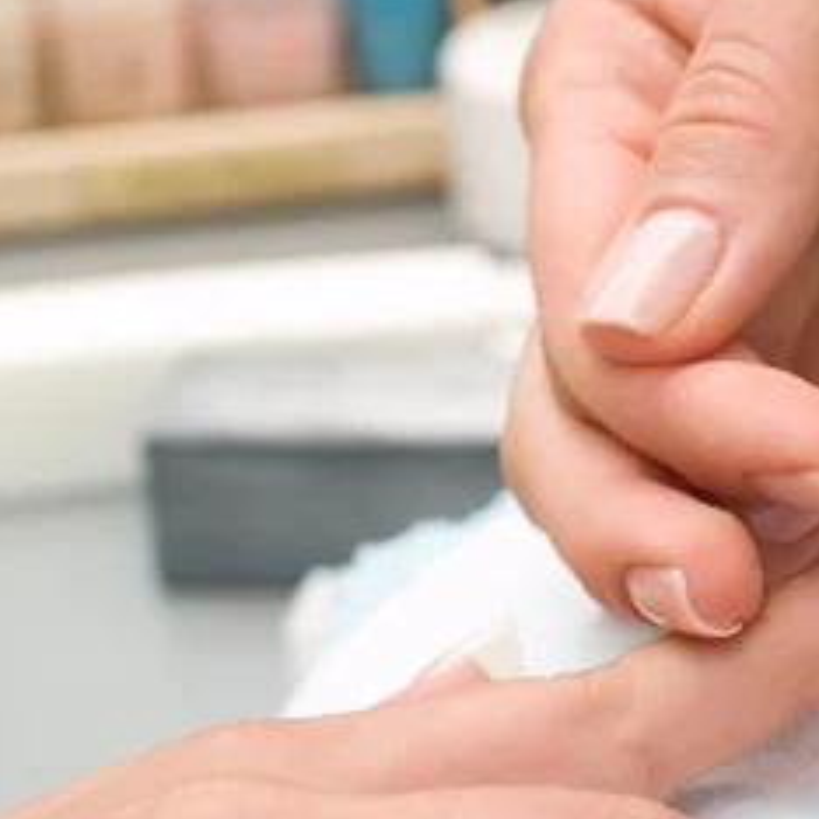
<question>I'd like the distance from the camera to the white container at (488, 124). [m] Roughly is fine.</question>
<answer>~0.65 m</answer>
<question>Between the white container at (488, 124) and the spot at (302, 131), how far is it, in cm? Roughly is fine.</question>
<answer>~6 cm</answer>
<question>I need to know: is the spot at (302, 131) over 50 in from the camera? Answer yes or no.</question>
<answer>No</answer>
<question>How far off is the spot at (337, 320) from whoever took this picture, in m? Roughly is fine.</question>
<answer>~0.61 m</answer>
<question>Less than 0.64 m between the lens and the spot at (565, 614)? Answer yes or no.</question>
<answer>Yes</answer>
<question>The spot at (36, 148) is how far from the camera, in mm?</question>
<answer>~680 mm</answer>
